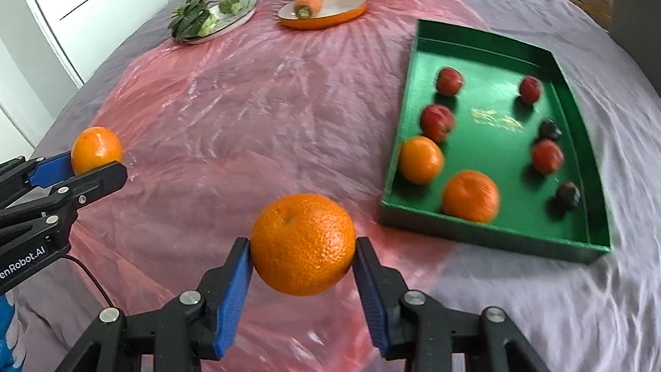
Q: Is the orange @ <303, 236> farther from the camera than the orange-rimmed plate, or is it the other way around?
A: the orange-rimmed plate
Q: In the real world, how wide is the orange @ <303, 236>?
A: 4.2 cm
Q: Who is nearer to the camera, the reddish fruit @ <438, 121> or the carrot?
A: the reddish fruit
